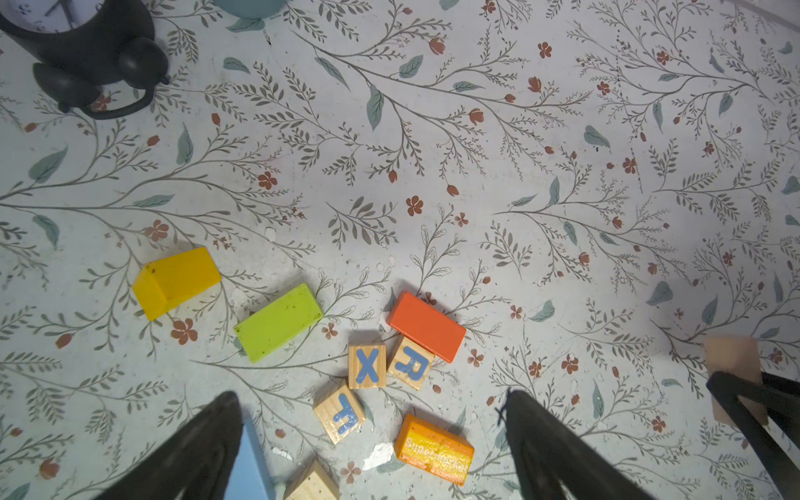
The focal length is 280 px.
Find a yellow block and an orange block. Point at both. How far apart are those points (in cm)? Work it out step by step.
Yellow block: at (179, 276), depth ≈ 20.1 cm
Orange block: at (415, 318), depth ≈ 22.8 cm
Offset in the image plane ≈ 17.5 cm
Depth offset = 22.8 - 20.1 = 2.7 cm
Total distance = √(offset in the image plane² + depth offset²) = √(17.5² + 2.7²) = 17.7 cm
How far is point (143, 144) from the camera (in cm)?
22.5
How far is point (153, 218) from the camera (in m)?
0.220
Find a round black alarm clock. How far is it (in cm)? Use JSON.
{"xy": [90, 38], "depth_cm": 19.3}
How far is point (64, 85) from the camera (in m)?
0.204
